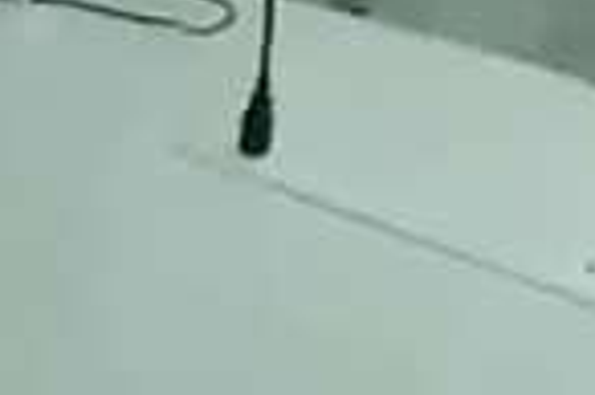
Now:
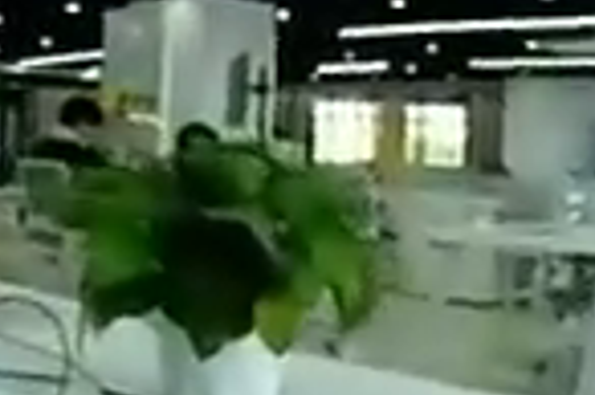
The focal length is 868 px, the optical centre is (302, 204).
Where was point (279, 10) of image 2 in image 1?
out of view
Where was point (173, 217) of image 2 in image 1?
out of view
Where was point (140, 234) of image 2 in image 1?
out of view
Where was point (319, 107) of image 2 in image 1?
out of view
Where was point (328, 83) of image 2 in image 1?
out of view
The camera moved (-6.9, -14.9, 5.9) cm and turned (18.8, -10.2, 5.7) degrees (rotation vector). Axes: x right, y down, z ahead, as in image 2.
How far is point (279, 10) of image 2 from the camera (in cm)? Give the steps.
In image 1: out of view, so can't triangulate
Estimated depth ~ 505.2 cm
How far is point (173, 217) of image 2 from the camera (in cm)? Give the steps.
In image 1: out of view, so can't triangulate
Estimated depth ~ 83.5 cm
